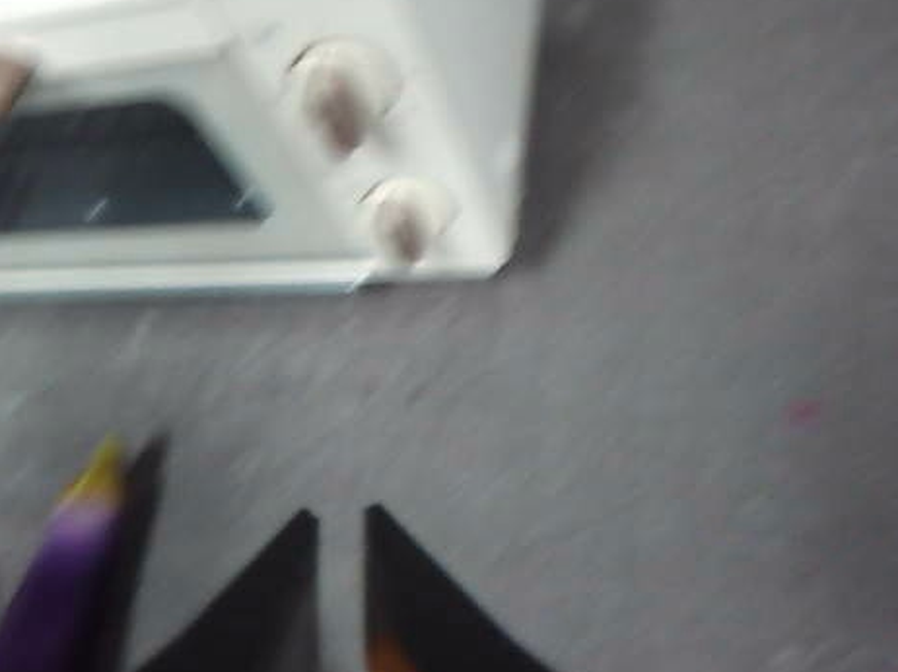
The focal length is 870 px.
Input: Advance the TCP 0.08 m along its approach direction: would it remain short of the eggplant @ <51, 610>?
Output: yep
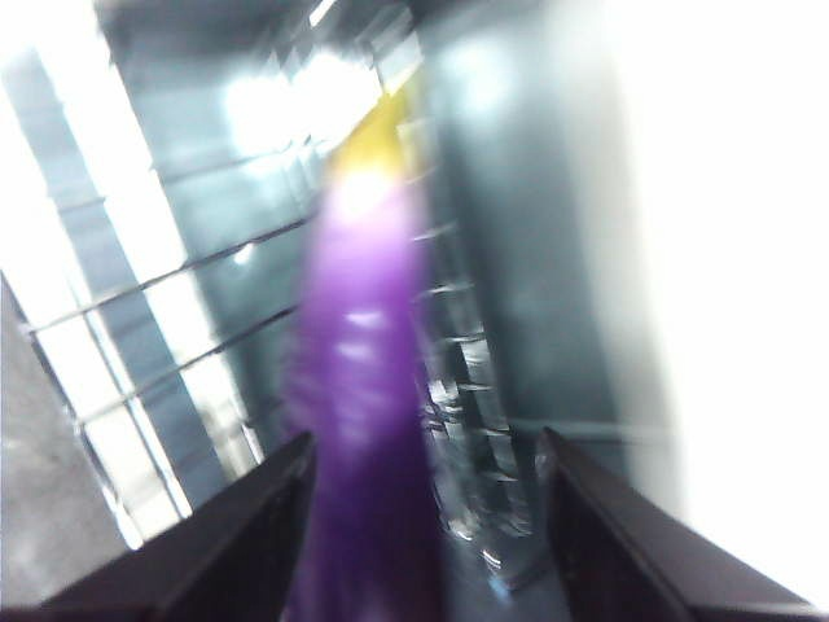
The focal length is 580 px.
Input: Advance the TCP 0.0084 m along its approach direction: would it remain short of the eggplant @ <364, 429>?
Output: yep
